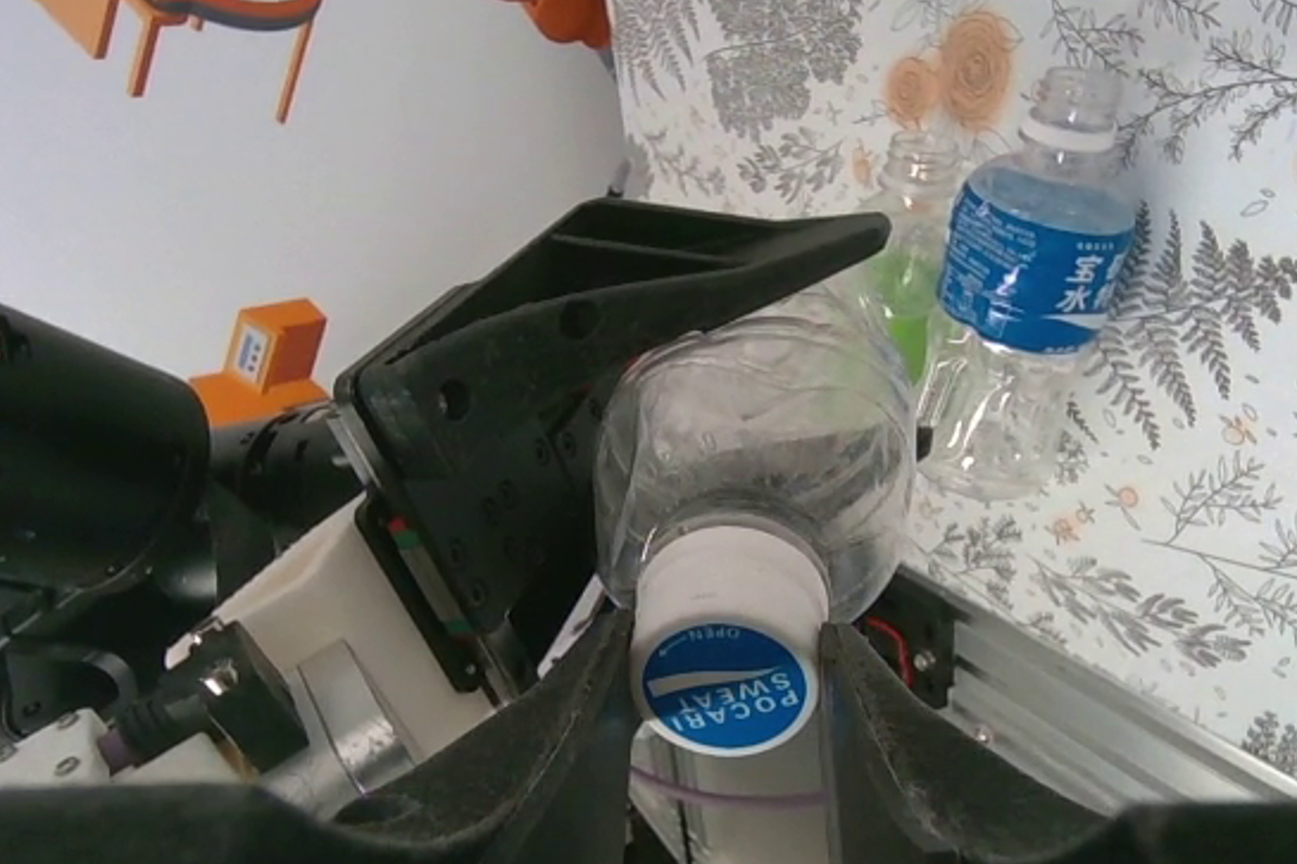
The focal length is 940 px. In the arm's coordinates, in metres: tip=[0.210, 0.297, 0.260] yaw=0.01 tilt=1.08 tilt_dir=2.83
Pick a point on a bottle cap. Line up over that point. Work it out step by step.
Bottle cap: pixel (731, 600)
Where the gripper would land: right of the picture
Error right in the picture ≈ 0.008 m, ignoring height (the point only appears left of the landing spot because of the viewpoint)
Error up in the picture ≈ 0.015 m
Picture right, in the arm's axes = (cos(yaw), sin(yaw)) = (cos(0.01), sin(0.01)) = (1.000, 0.010)
Picture up, in the arm's axes = (-sin(yaw), cos(yaw)) = (-0.010, 1.000)
Move = error right × picture right + error up × picture up = 0.008 × (1.000, 0.010) + 0.015 × (-0.010, 1.000) = (0.008, 0.015) m
Target = tip + move = (0.210, 0.297) + (0.008, 0.015) = (0.218, 0.312) m
Length of the move = √(0.008² + 0.015²) = 0.017 m
Lined up before the move (within 0.02 m)? 0.017 < 0.02, so yes
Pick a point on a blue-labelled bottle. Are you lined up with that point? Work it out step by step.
Blue-labelled bottle: pixel (1038, 236)
Where the gripper would land: right of the picture
Error right in the picture ≈ -0.124 m
Error up in the picture ≈ 0.004 m
Picture right, in the arm's axes = (cos(yaw), sin(yaw)) = (cos(0.01), sin(0.01)) = (1.000, 0.010)
Picture up, in the arm's axes = (-sin(yaw), cos(yaw)) = (-0.010, 1.000)
Move = error right × picture right + error up × picture up = -0.124 × (1.000, 0.010) + 0.004 × (-0.010, 1.000) = (-0.124, 0.003) m
Target = tip + move = (0.210, 0.297) + (-0.124, 0.003) = (0.086, 0.300) m
Length of the move = √((-0.124)² + 0.003²) = 0.124 m
Lined up (within 0.02 m)? 0.124 ≥ 0.02, so no
